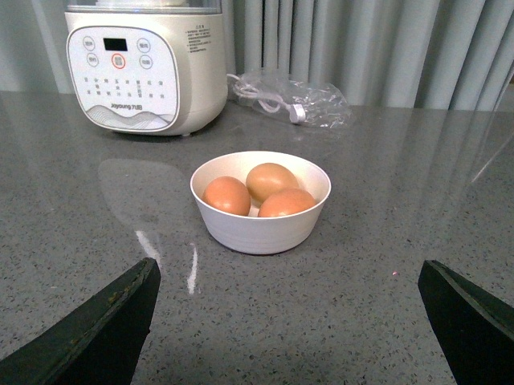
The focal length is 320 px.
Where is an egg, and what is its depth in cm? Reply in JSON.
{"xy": [227, 194], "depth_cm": 26.7}
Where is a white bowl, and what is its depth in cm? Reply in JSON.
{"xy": [250, 234], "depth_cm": 23.8}
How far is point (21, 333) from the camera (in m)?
0.20
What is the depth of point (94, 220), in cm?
29.9
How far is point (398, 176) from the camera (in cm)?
39.0
